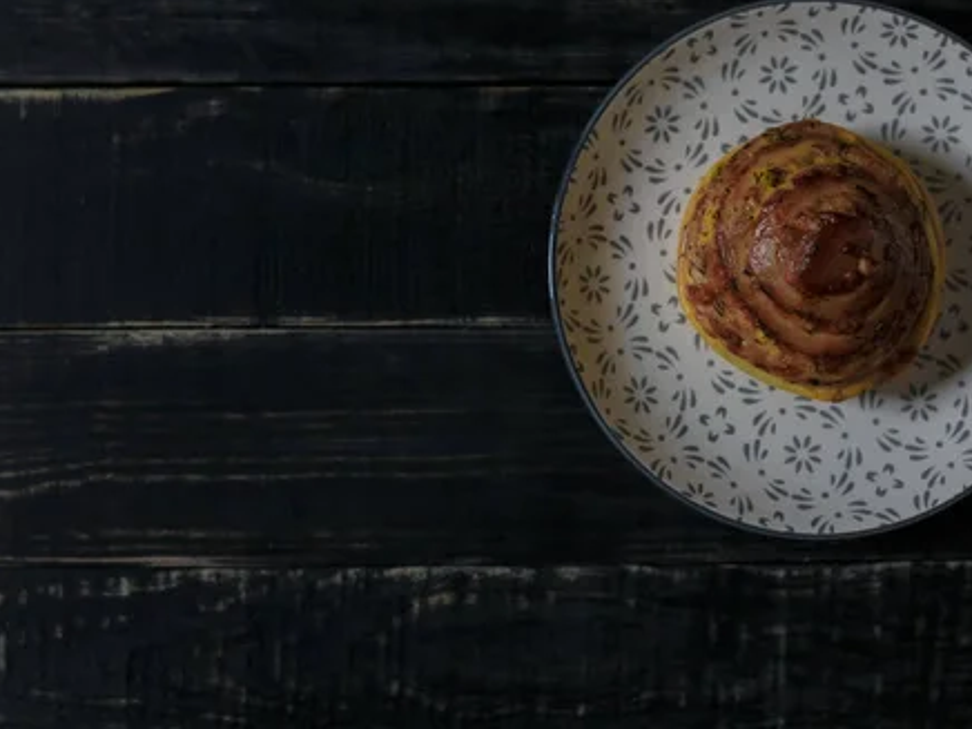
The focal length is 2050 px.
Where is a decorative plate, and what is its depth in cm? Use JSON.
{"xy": [754, 418], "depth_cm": 72.3}
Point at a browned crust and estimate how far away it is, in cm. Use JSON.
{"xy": [812, 261], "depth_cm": 68.1}
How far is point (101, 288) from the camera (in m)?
0.739
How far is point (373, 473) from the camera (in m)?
0.736
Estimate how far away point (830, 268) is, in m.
0.682
